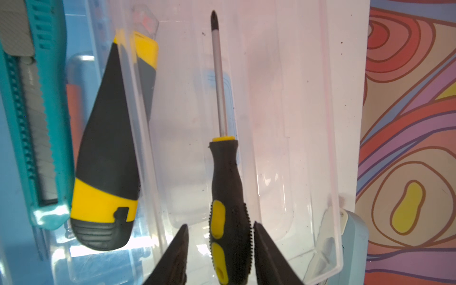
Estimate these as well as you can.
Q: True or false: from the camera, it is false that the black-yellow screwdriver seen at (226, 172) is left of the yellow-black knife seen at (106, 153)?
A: True.
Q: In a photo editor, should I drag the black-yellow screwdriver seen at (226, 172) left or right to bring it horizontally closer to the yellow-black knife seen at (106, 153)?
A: Left.
